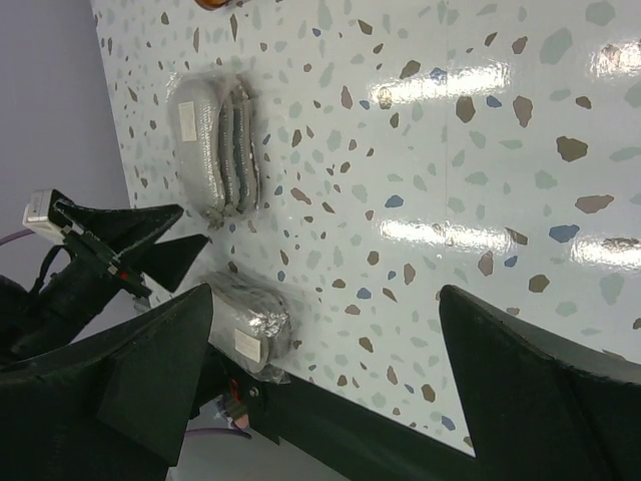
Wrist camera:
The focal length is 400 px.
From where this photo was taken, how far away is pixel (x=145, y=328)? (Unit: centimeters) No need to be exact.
Approximately 10 centimeters.

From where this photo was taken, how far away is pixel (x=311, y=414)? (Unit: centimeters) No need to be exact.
Approximately 50 centimeters.

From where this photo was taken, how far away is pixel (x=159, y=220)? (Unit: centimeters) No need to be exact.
Approximately 40 centimeters.

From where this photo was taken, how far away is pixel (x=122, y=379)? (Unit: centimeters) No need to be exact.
Approximately 8 centimeters.

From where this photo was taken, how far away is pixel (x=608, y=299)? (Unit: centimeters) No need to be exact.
Approximately 26 centimeters.

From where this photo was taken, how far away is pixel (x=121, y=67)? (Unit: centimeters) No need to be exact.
Approximately 60 centimeters.

